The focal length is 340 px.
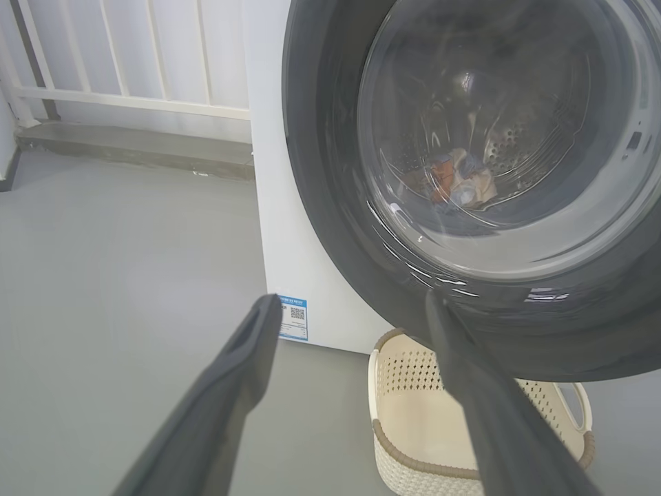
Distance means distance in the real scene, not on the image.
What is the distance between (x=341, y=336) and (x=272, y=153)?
0.351 m

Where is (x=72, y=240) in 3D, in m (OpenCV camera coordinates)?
(-0.725, -0.019, 1.008)

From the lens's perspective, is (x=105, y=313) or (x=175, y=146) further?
(x=175, y=146)

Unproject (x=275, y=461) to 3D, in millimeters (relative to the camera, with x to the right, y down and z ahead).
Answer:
(-82, 322, 499)

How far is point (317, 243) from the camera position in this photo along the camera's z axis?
0.539 m

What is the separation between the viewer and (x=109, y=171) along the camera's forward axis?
4.783 feet

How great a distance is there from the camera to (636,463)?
18.79 inches

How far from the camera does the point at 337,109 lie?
41.8cm

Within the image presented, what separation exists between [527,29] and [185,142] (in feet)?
4.480

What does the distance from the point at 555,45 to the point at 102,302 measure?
951mm

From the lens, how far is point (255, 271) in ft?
2.974

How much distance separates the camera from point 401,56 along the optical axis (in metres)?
0.395

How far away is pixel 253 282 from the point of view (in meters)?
0.872

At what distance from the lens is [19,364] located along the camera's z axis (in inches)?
25.60

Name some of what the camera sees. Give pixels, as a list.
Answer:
- door glass (460, 184)

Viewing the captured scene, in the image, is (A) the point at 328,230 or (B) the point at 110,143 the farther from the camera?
(B) the point at 110,143

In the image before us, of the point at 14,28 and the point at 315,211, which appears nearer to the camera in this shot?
the point at 315,211

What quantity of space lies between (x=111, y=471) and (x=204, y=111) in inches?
49.09
